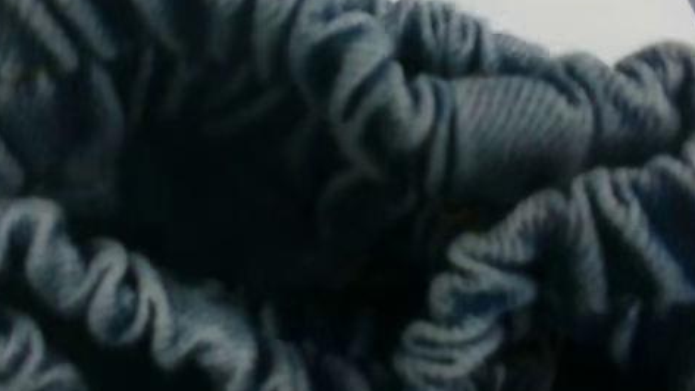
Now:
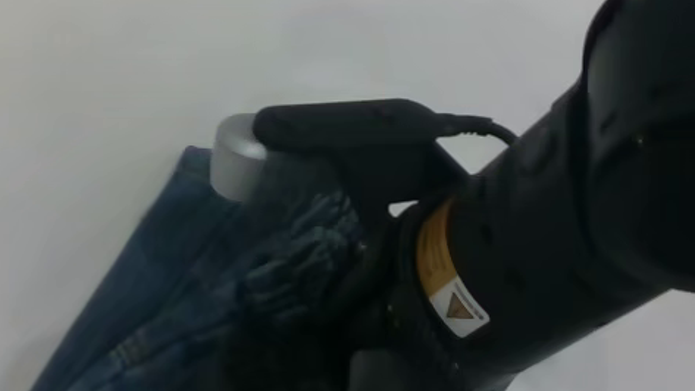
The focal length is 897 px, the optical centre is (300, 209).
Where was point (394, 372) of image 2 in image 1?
on the gripper
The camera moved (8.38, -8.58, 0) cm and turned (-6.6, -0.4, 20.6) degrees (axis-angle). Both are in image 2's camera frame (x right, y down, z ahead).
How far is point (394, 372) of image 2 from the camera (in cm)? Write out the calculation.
Match in image 1: it moves with the camera, so can't triangulate
Estimated depth ≈ 12.0 cm
